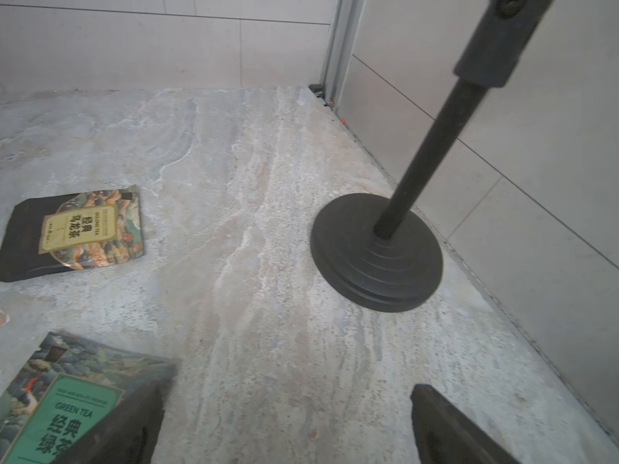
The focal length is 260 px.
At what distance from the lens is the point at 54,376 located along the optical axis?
12.7 cm

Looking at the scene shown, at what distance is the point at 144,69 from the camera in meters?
0.359

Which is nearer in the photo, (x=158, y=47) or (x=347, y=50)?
(x=158, y=47)

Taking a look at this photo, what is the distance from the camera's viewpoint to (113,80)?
0.351 m

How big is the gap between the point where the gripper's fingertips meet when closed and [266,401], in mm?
68

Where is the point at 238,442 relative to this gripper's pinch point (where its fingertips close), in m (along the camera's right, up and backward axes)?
(-0.029, -0.050, -0.038)

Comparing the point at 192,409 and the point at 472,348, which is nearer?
the point at 192,409

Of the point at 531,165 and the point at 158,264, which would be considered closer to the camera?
the point at 158,264

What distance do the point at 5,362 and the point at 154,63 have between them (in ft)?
1.231

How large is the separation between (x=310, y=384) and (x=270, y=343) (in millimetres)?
35

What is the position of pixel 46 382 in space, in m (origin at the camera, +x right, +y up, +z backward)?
(-0.144, -0.077, -0.124)

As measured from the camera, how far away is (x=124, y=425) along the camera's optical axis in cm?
6.3

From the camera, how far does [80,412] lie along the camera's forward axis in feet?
0.394

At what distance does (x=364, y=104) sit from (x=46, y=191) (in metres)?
0.380

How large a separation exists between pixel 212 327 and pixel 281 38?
0.422m

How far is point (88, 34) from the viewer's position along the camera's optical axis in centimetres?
31.3

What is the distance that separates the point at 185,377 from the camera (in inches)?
5.66

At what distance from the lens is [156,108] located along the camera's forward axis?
1.091 ft

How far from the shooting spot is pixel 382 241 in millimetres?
224

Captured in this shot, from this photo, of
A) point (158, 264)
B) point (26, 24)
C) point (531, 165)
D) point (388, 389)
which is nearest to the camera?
point (388, 389)

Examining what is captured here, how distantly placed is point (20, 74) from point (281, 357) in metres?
0.457

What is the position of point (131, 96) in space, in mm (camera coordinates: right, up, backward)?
(-245, 172, -342)

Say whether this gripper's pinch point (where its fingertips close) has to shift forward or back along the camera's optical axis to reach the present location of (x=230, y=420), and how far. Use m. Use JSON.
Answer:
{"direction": "forward", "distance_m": 0.044}

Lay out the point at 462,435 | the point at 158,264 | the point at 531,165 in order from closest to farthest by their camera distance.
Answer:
the point at 462,435, the point at 158,264, the point at 531,165

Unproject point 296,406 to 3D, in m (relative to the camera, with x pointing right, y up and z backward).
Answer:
(-0.008, -0.096, -0.147)

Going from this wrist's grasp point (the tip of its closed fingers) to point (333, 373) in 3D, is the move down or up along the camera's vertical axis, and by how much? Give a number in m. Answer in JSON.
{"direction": "down", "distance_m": 0.029}

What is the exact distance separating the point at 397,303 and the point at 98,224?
0.246 metres
